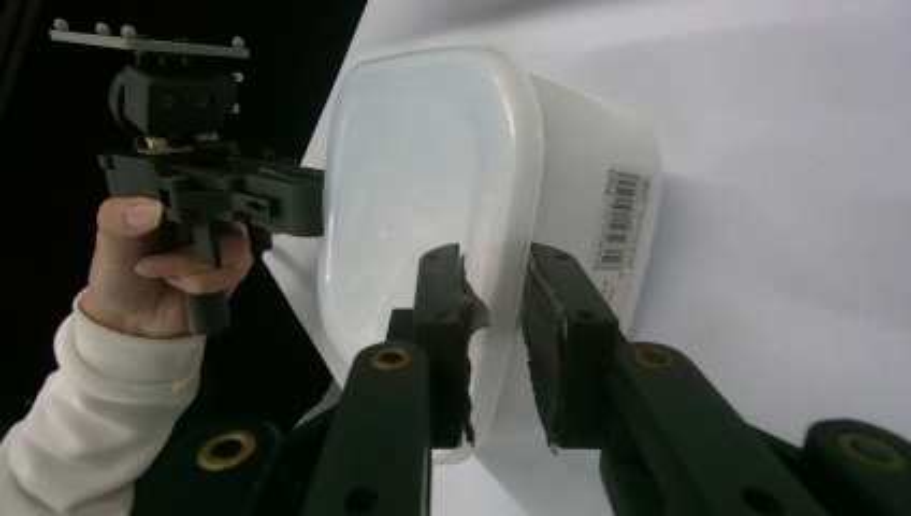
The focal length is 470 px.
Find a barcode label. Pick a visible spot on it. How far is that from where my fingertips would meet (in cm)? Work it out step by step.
Where the fingertips would meet: at (491, 293), depth ≈ 11.2 cm
Barcode label: at (628, 185), depth ≈ 14.2 cm
Ahead = object depth − fingertip depth = 14.2 − 11.2 = 3.0 cm
Right of the fingertips ≈ 4.4 cm
Down from the fingertips ≈ -3.1 cm
Straight-line distance = √(ahead² + right² + down²) = √(3.0² + 4.4² + (-3.1)²) = 6.2 cm
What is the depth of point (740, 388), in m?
0.125
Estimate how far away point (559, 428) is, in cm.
7.9
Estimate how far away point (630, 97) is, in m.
0.180
